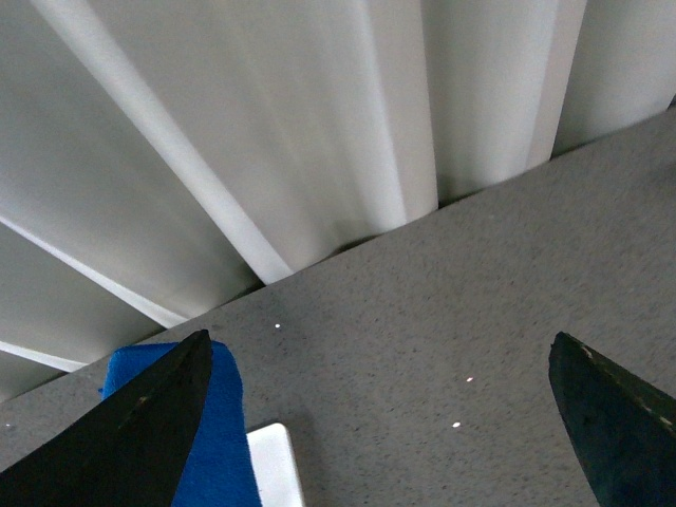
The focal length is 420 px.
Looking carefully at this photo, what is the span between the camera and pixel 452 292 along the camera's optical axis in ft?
1.524

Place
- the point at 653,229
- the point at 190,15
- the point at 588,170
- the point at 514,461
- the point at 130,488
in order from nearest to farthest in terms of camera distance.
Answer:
1. the point at 130,488
2. the point at 190,15
3. the point at 514,461
4. the point at 653,229
5. the point at 588,170

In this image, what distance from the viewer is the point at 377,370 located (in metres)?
0.436

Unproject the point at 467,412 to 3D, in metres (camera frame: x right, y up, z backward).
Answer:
(0.121, -0.143, -0.393)

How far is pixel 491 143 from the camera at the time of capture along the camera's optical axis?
0.479 m

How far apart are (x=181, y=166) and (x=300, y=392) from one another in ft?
0.831

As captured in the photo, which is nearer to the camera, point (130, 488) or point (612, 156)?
point (130, 488)

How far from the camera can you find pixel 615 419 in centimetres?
7.9

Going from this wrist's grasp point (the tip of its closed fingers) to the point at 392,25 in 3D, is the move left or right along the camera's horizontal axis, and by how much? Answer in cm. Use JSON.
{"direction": "right", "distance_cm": 3.2}

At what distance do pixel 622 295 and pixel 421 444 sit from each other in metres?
0.250

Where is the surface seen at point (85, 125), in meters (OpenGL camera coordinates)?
(-0.195, 0.103, -0.321)

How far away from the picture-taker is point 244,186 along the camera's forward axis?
1.262ft

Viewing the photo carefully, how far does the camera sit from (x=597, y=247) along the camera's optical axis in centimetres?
45.2

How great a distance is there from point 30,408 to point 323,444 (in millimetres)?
378

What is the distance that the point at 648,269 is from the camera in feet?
1.401

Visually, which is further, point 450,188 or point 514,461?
point 450,188

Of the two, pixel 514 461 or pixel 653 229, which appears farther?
pixel 653 229

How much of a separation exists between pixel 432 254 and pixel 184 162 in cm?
29.2

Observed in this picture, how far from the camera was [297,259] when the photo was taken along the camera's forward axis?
0.510m

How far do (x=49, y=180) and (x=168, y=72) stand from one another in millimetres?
137

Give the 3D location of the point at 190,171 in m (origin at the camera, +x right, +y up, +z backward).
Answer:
(-0.123, 0.073, -0.351)

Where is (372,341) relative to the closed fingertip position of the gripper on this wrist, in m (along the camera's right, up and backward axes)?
(0.028, -0.067, -0.353)

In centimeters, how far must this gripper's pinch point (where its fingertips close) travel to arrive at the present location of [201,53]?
27.2

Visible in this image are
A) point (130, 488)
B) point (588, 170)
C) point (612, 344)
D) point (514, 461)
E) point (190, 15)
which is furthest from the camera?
point (588, 170)

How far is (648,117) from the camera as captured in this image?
522 millimetres

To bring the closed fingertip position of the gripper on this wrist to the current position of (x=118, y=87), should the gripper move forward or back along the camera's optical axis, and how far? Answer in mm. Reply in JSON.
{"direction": "forward", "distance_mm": 182}

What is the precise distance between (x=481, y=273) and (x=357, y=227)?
17.3 centimetres
